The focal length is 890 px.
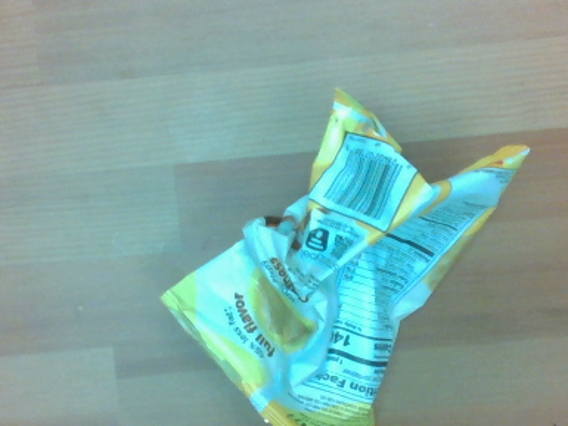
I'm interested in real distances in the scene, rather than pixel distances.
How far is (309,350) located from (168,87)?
0.14 meters

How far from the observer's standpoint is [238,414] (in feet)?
1.35

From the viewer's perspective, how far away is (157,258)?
0.41 m

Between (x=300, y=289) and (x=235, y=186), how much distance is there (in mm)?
66

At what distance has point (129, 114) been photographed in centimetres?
41.3

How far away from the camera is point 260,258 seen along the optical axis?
0.37 metres

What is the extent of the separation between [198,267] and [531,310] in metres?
0.15

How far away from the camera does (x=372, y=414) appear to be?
392 millimetres

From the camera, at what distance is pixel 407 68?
0.41m

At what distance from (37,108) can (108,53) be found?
0.135ft

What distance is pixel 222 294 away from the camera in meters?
0.38

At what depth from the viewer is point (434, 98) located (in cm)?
41.3

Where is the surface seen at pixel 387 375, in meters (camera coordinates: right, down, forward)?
(0.047, 0.074, 0.409)

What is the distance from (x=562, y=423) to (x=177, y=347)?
0.586ft

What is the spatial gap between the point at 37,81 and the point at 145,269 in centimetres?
10.0

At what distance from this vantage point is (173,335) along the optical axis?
1.345ft

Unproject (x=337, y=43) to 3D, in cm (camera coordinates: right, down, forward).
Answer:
(2.4, -7.8, 41.4)

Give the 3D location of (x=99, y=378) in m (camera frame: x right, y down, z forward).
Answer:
(-0.085, 0.076, 0.410)
